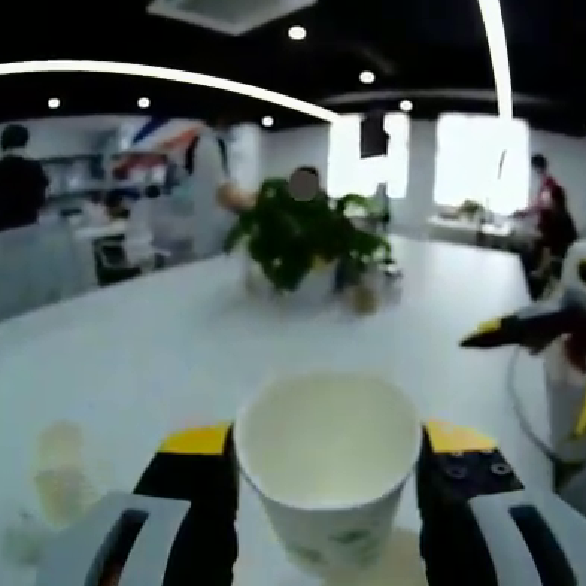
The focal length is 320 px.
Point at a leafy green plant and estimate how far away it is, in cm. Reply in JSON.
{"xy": [291, 236], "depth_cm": 65.7}
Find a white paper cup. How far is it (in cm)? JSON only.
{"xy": [327, 442], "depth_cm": 9.3}
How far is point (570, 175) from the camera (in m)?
3.528
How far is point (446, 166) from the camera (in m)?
4.773
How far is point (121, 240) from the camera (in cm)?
222.2
